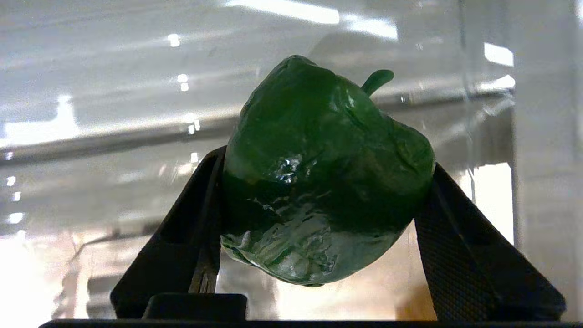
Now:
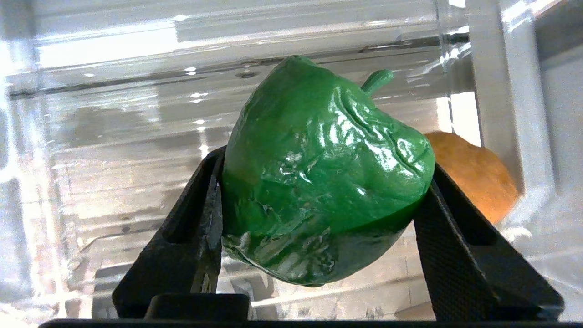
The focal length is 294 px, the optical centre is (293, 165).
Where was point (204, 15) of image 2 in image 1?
[109, 89]
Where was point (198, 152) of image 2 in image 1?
hidden
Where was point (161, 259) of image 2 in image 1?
on the gripper
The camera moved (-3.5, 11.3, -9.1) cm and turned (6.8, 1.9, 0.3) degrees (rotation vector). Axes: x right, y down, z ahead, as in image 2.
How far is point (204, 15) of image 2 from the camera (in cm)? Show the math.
Match in image 1: (109, 89)
Lens distortion: small
Corrected for the turn = (109, 89) rotated by (-6.8, -1.9, -0.3) degrees = (99, 125)
Parallax in y = 125 - 15 = 110 px
Pixels from centre = 125 - 165 = -40 px
Depth = (focal length * move down - pixels from centre * move ahead) / parallax = (294 * 11.3 - (-40) * (-9.1)) / 110 = (3322.2 - 364) / 110 = 2958.2 / 110 = 26.9 cm
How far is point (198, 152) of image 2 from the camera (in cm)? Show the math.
Match in image 1: hidden, so can't triangulate
Depth by eye ~ 26.3 cm
